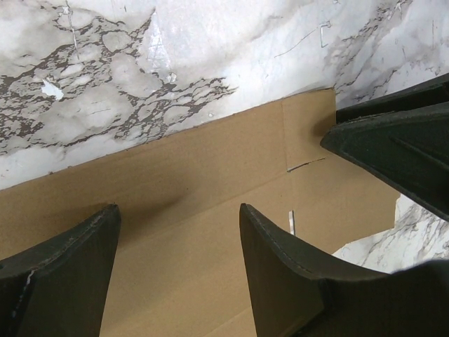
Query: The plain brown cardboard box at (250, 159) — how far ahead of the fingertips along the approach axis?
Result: roughly 0.043 meters
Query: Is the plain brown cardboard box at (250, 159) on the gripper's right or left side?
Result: right
